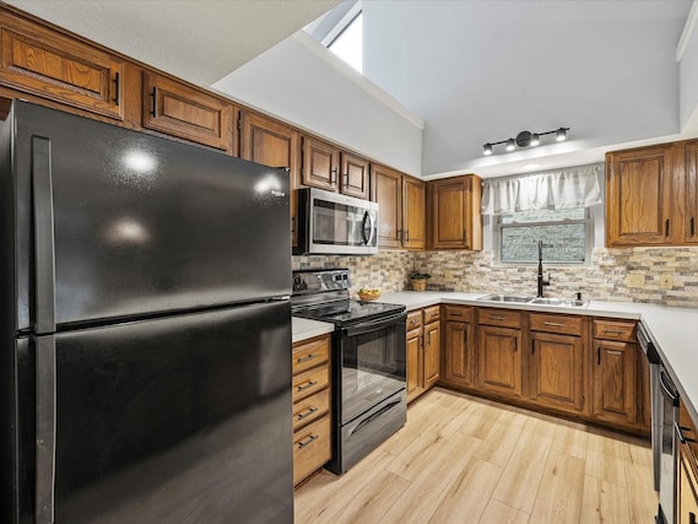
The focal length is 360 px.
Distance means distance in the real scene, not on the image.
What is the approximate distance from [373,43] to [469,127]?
176 centimetres

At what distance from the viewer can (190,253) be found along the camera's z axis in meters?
1.17

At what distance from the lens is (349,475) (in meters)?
2.09

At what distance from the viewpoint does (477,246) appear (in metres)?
3.55

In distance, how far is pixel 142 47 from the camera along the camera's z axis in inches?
57.5

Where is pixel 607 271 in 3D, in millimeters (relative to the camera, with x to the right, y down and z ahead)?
(2205, 85, 2981)

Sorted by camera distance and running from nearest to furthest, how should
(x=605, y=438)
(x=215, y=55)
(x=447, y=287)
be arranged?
(x=215, y=55), (x=605, y=438), (x=447, y=287)

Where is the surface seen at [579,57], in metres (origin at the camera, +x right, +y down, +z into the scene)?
(1.82, -1.61, 2.76)

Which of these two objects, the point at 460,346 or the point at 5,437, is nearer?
the point at 5,437

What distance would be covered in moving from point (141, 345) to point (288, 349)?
1.95 ft

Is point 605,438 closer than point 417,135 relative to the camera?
Yes

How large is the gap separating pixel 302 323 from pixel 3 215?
1.38m

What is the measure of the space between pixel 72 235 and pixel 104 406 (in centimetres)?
47

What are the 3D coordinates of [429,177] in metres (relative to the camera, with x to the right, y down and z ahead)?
(0.82, -0.85, 3.60)

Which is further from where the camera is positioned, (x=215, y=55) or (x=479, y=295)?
(x=479, y=295)

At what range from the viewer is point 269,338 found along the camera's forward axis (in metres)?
1.44

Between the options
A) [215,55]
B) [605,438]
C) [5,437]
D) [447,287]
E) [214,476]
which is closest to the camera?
[5,437]

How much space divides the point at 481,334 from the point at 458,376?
0.46 m

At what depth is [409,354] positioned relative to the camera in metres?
2.85

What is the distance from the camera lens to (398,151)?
320 centimetres

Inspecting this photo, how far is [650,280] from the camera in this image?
278 cm

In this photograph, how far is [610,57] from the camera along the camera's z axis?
104 inches

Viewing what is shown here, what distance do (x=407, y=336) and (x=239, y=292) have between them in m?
1.81
